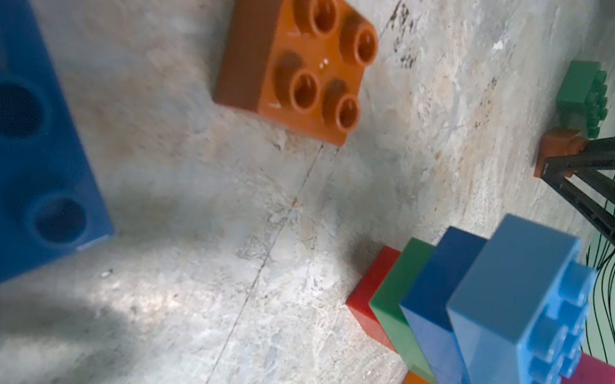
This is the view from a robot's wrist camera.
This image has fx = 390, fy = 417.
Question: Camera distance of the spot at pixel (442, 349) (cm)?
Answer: approximately 12.9 centimetres

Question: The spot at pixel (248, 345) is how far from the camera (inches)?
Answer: approximately 5.3 inches

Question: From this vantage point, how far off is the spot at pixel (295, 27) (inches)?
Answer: approximately 3.7 inches

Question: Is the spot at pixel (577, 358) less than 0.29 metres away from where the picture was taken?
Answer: yes

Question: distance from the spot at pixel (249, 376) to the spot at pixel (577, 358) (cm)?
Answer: approximately 11.2 centimetres

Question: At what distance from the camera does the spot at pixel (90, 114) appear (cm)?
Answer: approximately 8.9 centimetres

